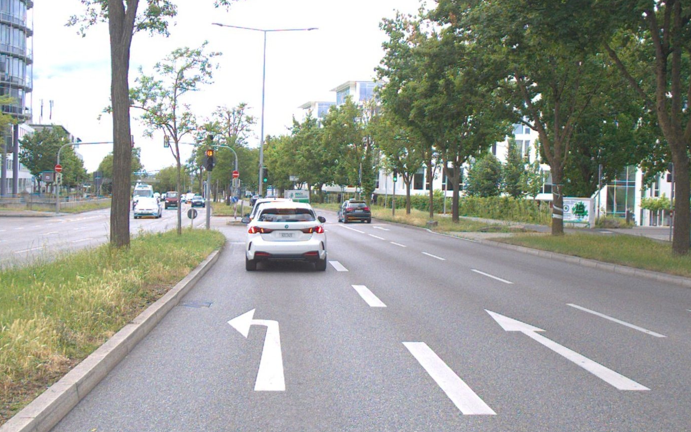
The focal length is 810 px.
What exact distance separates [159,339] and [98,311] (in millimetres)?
762

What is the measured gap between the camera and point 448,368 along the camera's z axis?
296 inches

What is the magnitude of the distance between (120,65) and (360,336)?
9980 millimetres

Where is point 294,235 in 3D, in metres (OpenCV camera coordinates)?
(-1.11, 0.40, 17.53)

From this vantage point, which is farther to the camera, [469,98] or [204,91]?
[469,98]

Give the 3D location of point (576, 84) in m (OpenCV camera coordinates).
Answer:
(8.04, -4.40, 28.68)

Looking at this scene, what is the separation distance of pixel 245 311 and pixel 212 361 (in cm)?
332

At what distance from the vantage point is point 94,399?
6.24 metres

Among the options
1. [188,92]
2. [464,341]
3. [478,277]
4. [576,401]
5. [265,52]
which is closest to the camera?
[576,401]

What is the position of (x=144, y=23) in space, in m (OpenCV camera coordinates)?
(-4.49, -4.11, 17.91)

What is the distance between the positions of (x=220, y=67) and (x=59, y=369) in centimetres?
2188

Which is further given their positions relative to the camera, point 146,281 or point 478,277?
point 478,277

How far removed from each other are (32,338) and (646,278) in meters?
13.1

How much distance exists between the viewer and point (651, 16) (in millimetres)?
18850

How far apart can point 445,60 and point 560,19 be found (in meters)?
11.1

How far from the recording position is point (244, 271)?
58.0 feet

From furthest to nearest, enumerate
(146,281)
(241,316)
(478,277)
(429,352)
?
(478,277), (146,281), (241,316), (429,352)

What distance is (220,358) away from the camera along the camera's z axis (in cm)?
802

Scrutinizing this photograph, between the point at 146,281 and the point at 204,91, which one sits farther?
the point at 204,91

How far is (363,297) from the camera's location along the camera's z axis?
42.4ft

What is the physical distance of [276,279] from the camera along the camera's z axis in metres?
15.9

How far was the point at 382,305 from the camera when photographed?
12026 millimetres

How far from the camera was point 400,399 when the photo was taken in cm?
638
